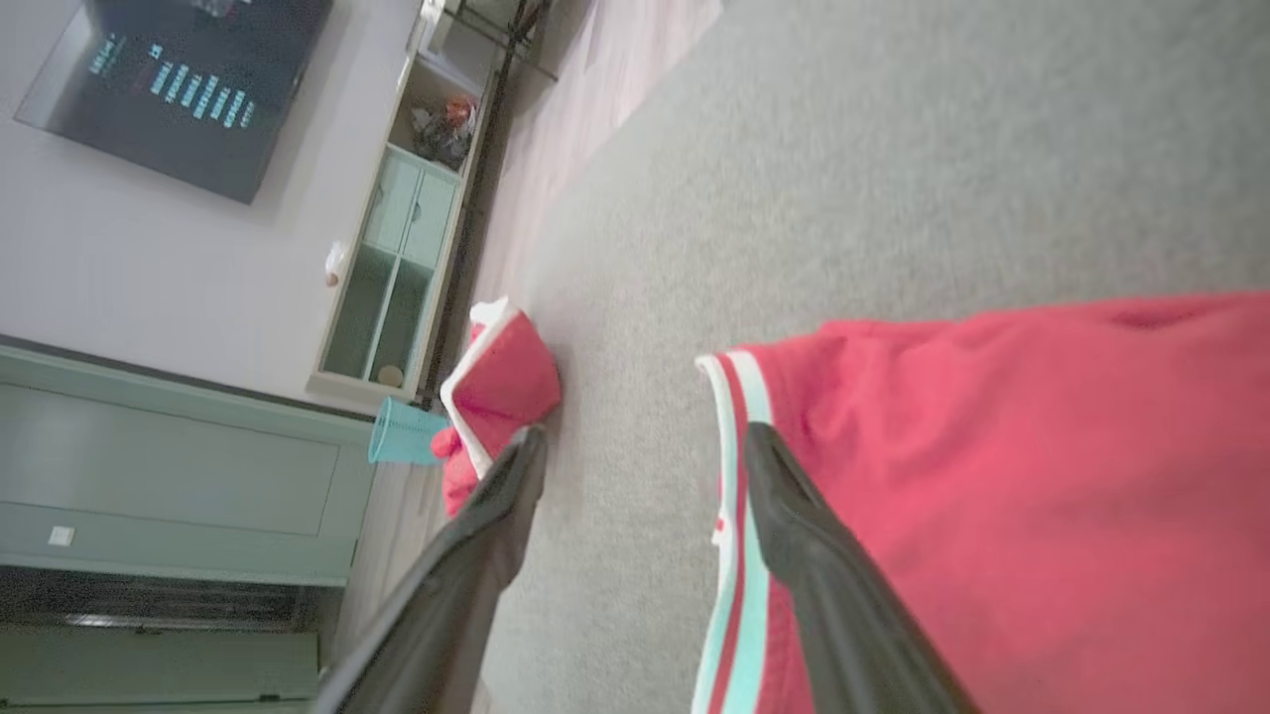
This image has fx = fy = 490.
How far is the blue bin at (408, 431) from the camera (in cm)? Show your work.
Actual span: about 21.2 cm
Opposite edges: (402, 461), (414, 408)
Apparent span = sqrt((414 - 402)^2 + (461 - 408)^2) = 54 px
Distance from the camera = focal length * actual span / apparent span = 490 * 21.2 / 54 = 192.4 cm
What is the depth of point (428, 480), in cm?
201.4
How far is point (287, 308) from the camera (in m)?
2.055
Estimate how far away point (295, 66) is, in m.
2.099
